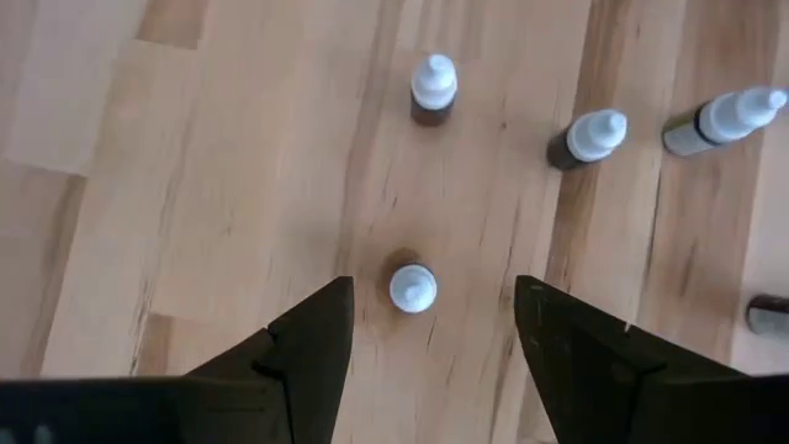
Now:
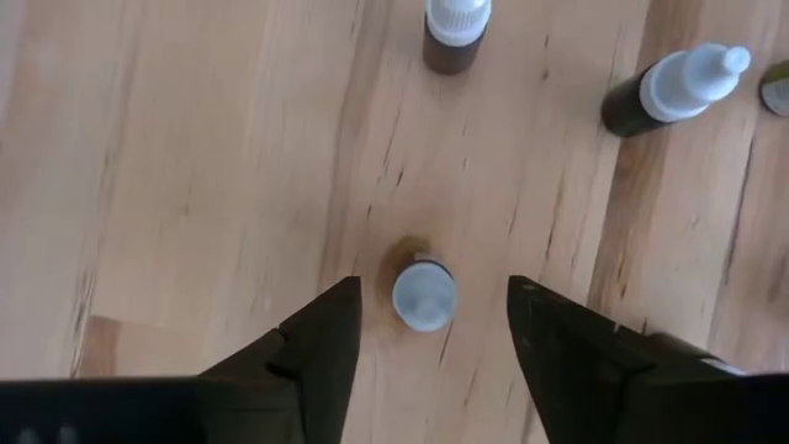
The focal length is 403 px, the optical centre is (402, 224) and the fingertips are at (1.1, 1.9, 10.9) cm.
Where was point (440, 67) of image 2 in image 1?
[424, 121]
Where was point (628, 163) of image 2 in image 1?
[568, 190]
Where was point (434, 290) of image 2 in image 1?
[421, 288]
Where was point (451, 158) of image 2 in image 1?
[434, 188]
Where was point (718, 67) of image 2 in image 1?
[607, 126]
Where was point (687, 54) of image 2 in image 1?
[592, 116]
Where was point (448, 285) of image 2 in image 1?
[431, 283]
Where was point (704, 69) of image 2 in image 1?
[600, 128]
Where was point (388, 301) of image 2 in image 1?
[387, 298]
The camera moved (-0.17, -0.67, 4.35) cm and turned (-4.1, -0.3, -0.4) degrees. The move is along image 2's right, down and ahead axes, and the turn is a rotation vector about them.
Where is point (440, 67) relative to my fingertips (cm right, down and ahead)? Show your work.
Same point in image 1: (424, 121)
Lens distortion: small
Corrected for the turn = (424, 121) rotated by (4.1, 0.3, 0.4) degrees = (427, 90)
Shift in y = 90 - 67 = 23 px
Pixels from centre = 90 - 224 = -134 px
Depth = (focal length * move down - pixels from centre * move ahead) / shift = (403 * (-0.67) - (-134) * 4.35) / 23 = (-270.01 - (-582.9)) / 23 = 312.89 / 23 = 13.6 cm
Right of the camera = (x - centre x) * depth / focal length = (440 - 402) * 13.6 / 403 = 1.3 cm
Down from the camera = (y - centre y) * depth / focal length = (67 - 224) * 13.6 / 403 = -5.3 cm
Offset = (right, down, depth) - fingertips = (1.3, -5.3, 13.6) - (1.1, 1.9, 10.9) = (0.2, -7.2, 2.7) cm
Would closing now pinch that exact spot? no
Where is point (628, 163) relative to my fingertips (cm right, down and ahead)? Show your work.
Same point in image 1: (568, 190)
Lens distortion: small
Corrected for the turn = (568, 190) rotated by (4.1, 0.3, 0.4) degrees = (572, 162)
Shift in x = 572 - 628 = -56 px
Pixels from centre = 572 - 402 = 170 px
Depth = (focal length * move right - pixels from centre * move ahead) / shift = (403 * (-0.17) - 170 * 4.35) / (-56) = (-68.51 - 739.5) / (-56) = -808.01 / (-56) = 14.4 cm
Right of the camera = (x - centre x) * depth / focal length = (628 - 402) * 14.4 / 403 = 8.1 cm
Down from the camera = (y - centre y) * depth / focal length = (163 - 224) * 14.4 / 403 = -2.2 cm
Offset = (right, down, depth) - fingertips = (8.1, -2.2, 14.4) - (1.1, 1.9, 10.9) = (7.0, -4.1, 3.5) cm
Would closing now pinch that exact spot? no
